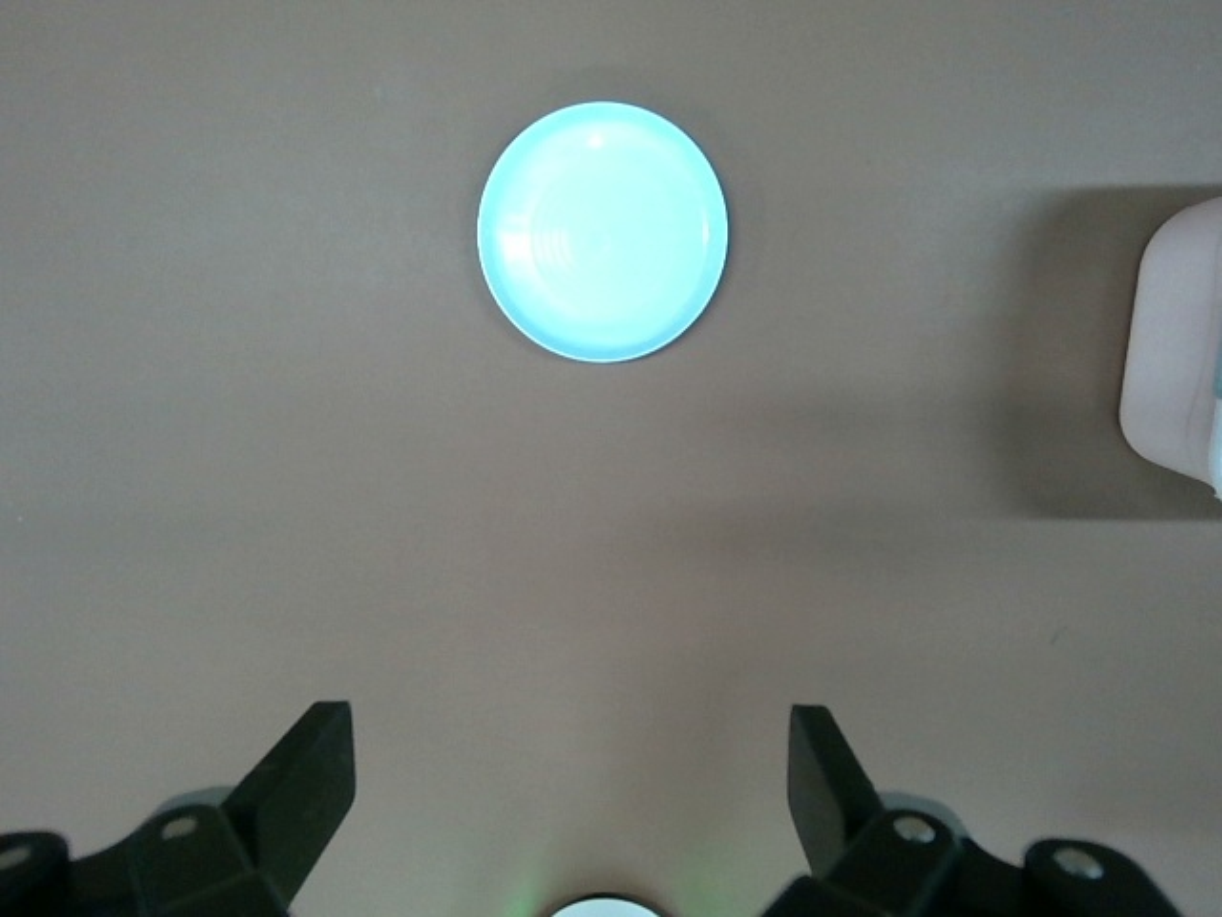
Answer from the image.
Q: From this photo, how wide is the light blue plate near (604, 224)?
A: Roughly 18.4 centimetres
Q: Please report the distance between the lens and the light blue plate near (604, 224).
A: Roughly 55.6 centimetres
